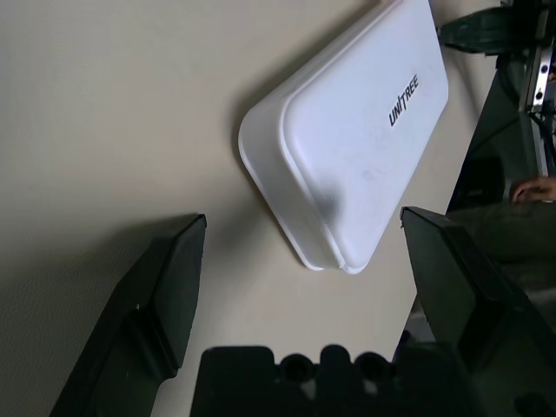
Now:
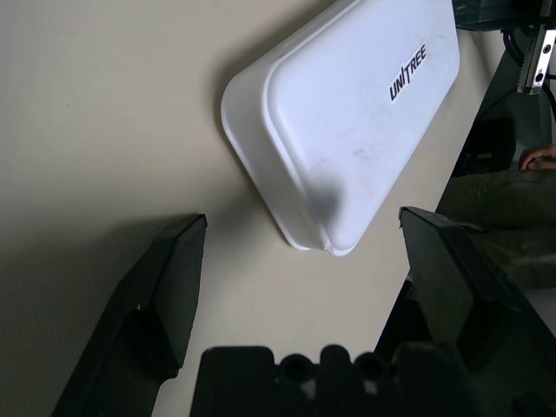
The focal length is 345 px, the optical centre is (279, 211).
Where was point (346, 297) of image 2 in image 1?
[356, 320]
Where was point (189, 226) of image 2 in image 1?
on the gripper
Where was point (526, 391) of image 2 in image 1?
on the gripper
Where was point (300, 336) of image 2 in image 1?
hidden
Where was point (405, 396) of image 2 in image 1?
on the gripper
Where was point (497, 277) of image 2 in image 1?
on the gripper
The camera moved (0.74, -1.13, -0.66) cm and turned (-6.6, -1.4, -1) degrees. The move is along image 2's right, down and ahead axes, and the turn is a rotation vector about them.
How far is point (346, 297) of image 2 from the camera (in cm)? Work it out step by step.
Match in image 1: (356, 320)
Lens distortion: small
Corrected for the turn = (356, 320) rotated by (6.6, 1.4, 1) degrees = (361, 279)
Disparity in y = 279 - 297 = -18 px
Pixels from centre = 279 - 211 = 68 px
Depth = (focal length * move down - pixels from centre * move ahead) / disparity = (345 * (-1.13) - 68 * (-0.66)) / (-18) = (-389.85 - (-44.88)) / (-18) = -344.97 / (-18) = 19.2 cm
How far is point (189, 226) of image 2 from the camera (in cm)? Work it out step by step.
Match in image 1: it moves with the camera, so can't triangulate
Depth by eye ≈ 11.3 cm
